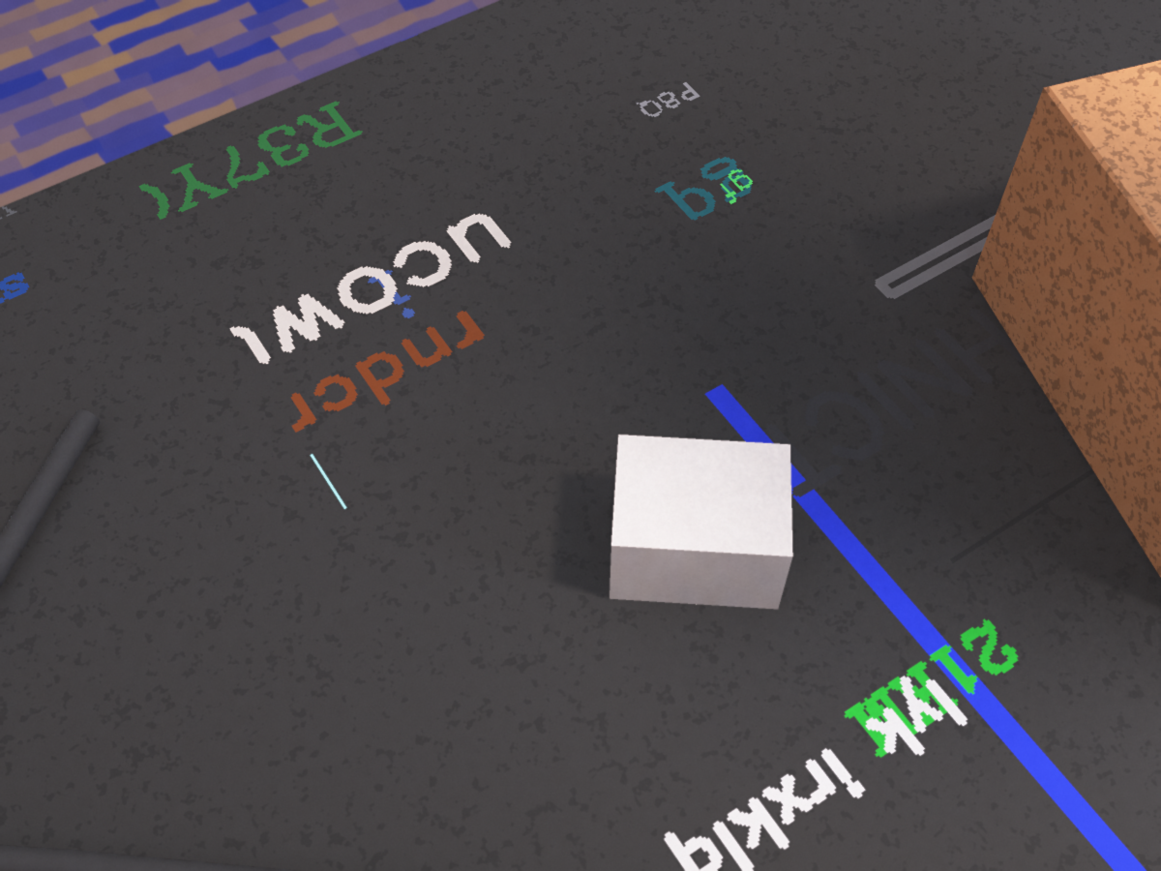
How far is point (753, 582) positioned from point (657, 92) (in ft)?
0.56

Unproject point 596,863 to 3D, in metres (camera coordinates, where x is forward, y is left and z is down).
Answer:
(0.271, -0.003, 0.087)

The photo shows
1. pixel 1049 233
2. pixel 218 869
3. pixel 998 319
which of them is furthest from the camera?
pixel 998 319

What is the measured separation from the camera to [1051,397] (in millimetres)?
332

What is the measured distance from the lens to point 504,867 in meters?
0.27

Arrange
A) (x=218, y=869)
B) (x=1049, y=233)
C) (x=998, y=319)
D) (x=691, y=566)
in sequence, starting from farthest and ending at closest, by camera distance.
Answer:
1. (x=998, y=319)
2. (x=1049, y=233)
3. (x=691, y=566)
4. (x=218, y=869)

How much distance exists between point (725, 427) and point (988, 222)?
0.338 feet

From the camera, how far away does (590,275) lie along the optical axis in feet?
1.17

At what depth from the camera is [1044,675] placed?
29.3 cm

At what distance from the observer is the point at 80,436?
322 mm

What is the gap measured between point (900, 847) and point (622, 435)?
0.10 meters

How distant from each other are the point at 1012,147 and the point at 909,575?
0.15 meters

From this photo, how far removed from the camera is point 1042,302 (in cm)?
32.5

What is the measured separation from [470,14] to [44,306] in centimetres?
15.9

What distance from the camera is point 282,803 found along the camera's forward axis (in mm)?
278

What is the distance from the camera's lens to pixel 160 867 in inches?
10.41

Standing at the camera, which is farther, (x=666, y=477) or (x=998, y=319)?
(x=998, y=319)

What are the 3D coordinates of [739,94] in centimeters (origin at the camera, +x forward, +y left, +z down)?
(39.6, -4.8, -10.2)

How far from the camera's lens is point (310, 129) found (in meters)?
0.39

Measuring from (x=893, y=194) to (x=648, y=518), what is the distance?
0.14 m

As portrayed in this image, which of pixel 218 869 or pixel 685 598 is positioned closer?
pixel 218 869

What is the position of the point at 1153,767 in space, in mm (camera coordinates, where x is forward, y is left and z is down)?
(282, -122, 71)

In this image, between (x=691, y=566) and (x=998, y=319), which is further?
(x=998, y=319)
